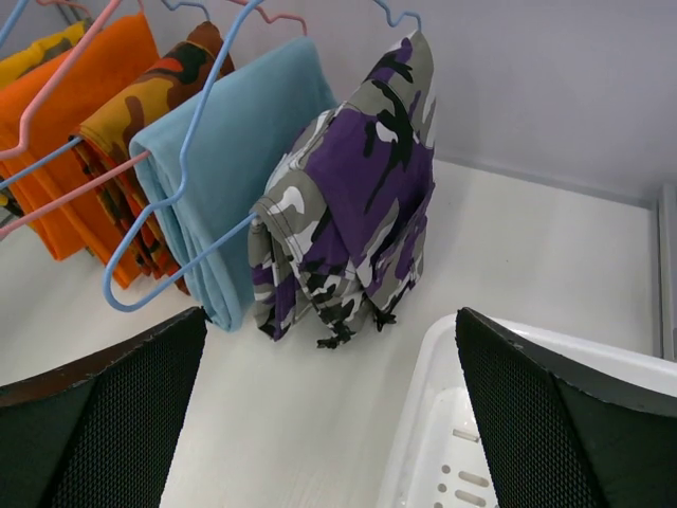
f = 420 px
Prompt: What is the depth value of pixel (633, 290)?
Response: It's roughly 0.557m from the lens.

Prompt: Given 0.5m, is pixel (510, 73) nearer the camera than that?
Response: no

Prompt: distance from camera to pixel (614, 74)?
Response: 0.536m, roughly.

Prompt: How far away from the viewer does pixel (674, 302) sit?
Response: Approximately 0.509m.

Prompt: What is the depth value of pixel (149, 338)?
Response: 0.108m or so.

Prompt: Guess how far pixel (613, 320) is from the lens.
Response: I'd say 0.537m.

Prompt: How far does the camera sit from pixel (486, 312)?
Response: Depth: 0.560m.

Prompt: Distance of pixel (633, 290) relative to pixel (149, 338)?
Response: Roughly 0.636m.

